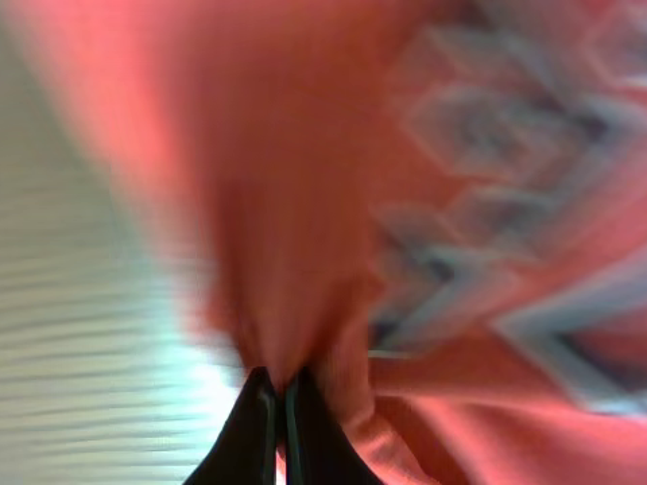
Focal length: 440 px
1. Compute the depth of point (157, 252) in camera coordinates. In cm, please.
10.2 centimetres.
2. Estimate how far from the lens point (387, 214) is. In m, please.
0.107 metres.
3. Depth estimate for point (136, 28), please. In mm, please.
89 millimetres.
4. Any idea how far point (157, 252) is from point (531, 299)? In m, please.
0.093 metres.
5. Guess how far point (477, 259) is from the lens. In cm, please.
11.1 centimetres.
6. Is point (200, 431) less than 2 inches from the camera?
No.
